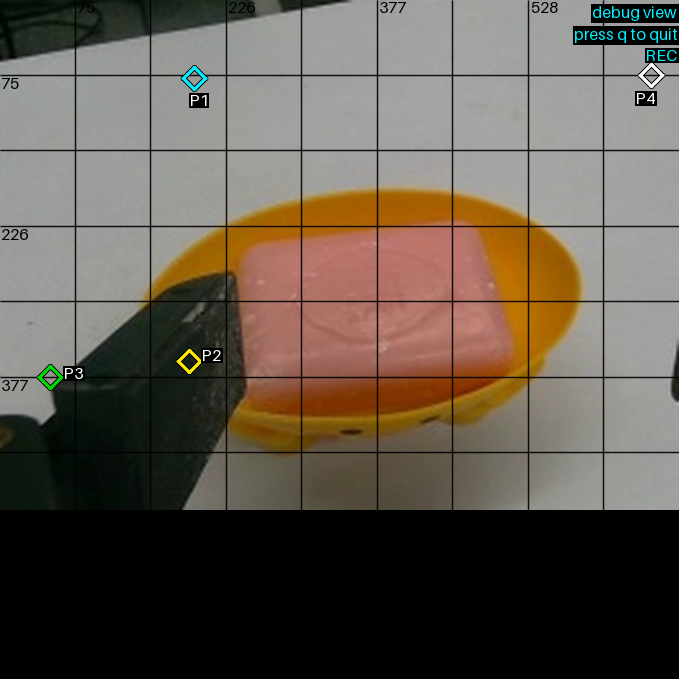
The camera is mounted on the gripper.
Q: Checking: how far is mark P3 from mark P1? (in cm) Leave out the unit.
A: 16.7
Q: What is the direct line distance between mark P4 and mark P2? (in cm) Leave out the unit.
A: 31.6
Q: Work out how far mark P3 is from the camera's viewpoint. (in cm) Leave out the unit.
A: 21.2
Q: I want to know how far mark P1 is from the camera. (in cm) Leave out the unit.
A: 30.5
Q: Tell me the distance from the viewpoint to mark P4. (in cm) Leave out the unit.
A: 29.8
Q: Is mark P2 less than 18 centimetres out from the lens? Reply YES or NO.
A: YES
